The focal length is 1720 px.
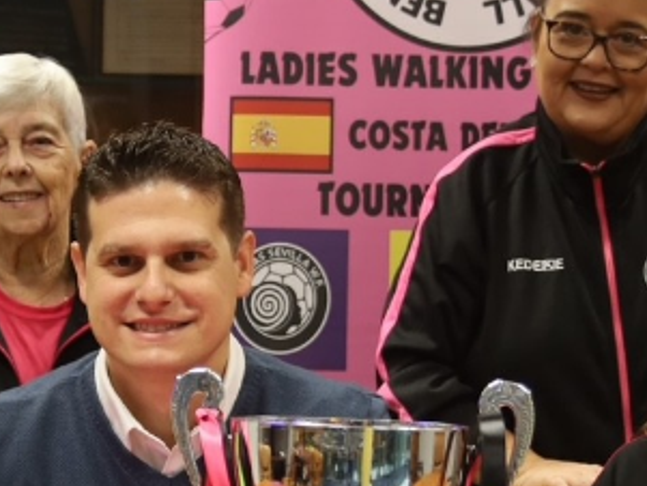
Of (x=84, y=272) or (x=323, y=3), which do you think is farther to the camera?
(x=323, y=3)

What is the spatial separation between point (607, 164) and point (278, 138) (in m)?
0.75

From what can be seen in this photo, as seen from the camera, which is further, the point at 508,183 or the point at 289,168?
the point at 289,168

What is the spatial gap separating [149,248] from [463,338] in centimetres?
95

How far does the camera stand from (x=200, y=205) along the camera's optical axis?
180 cm

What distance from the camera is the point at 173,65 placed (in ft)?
11.6

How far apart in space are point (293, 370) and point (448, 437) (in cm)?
78

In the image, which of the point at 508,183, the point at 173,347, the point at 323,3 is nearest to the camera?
the point at 173,347

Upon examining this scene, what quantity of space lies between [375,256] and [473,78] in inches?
14.5

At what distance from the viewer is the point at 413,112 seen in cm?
319

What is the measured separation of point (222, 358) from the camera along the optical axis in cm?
183

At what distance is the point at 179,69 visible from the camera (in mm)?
3539

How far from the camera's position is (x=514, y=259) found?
2.62 metres

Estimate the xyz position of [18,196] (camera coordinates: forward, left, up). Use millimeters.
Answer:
(2585, 460, 70)

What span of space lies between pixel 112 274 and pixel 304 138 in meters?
1.42

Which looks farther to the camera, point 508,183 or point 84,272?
point 508,183

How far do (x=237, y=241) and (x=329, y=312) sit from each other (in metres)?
1.31

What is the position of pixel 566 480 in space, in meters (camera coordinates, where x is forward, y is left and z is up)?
(2.27, -0.32, -0.31)

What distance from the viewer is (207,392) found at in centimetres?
126

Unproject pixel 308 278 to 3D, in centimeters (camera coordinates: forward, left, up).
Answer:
(318, 3, -7)

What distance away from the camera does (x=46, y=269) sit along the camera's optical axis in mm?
2645

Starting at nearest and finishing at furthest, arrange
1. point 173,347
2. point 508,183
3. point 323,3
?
point 173,347 → point 508,183 → point 323,3

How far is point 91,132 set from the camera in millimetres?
3518
